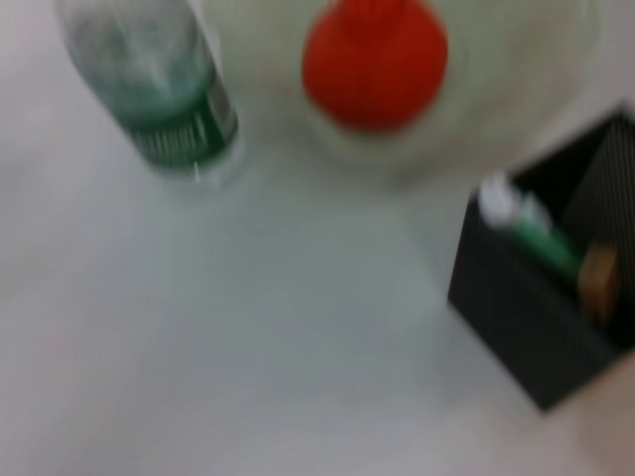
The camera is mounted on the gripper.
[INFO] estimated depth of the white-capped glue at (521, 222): 22 centimetres
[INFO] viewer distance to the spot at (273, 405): 29 centimetres
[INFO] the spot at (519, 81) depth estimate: 36 centimetres
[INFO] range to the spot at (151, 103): 27 centimetres
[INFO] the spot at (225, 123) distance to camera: 32 centimetres
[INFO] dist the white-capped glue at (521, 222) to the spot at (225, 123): 17 centimetres
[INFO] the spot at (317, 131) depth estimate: 36 centimetres
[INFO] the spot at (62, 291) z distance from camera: 33 centimetres
